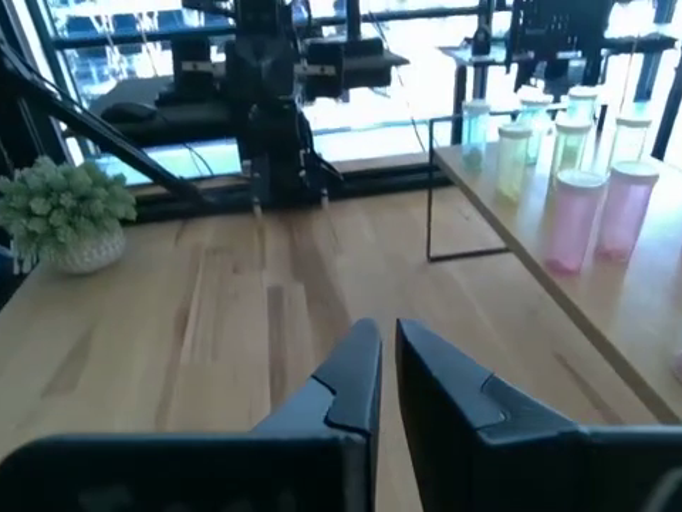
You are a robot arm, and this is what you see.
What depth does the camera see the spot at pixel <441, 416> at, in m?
Roughly 0.07m.
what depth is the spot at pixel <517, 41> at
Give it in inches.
I'd say 88in.
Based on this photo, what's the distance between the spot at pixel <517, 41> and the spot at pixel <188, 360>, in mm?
~2354mm
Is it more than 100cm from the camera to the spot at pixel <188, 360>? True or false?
False
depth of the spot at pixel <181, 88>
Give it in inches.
It's roughly 20in from the lens.
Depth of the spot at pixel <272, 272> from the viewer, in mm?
Looks like 587mm.
